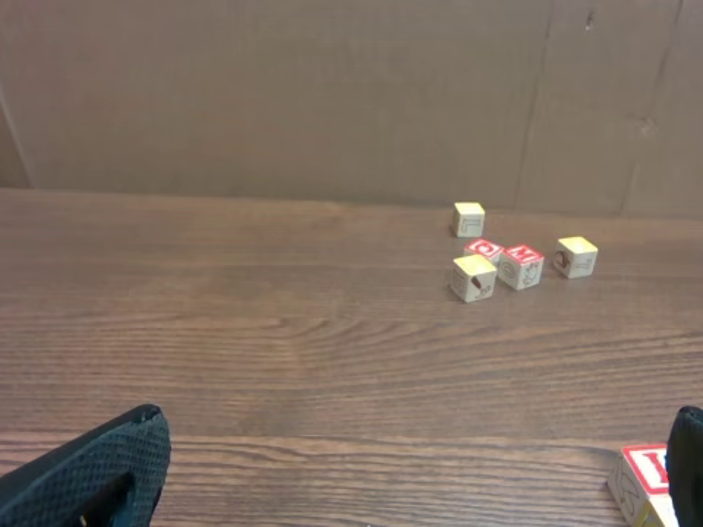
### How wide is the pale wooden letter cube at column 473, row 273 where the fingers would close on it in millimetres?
37 mm

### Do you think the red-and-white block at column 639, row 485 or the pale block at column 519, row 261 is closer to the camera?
The red-and-white block

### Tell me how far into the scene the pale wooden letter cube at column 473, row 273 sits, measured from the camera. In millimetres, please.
425 mm

